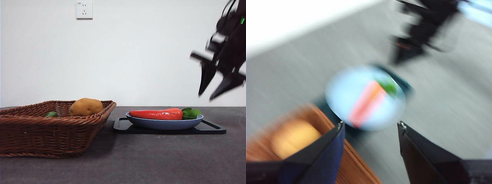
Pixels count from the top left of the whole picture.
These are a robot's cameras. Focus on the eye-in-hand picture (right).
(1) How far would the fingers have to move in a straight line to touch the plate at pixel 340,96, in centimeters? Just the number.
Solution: 38.9
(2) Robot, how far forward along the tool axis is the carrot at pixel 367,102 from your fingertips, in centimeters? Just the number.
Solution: 34.0
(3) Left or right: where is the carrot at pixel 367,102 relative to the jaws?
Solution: left
